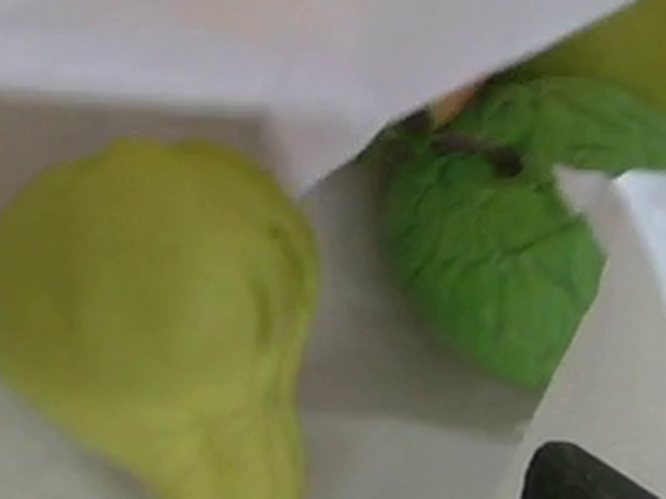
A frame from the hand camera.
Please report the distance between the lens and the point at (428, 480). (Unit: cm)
Somewhere near 25.1 cm.
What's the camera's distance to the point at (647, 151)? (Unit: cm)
I'd estimate 22.2 cm.
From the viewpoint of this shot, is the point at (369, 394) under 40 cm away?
Yes
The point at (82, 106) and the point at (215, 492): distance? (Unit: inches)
Best guess: 3.6 in.
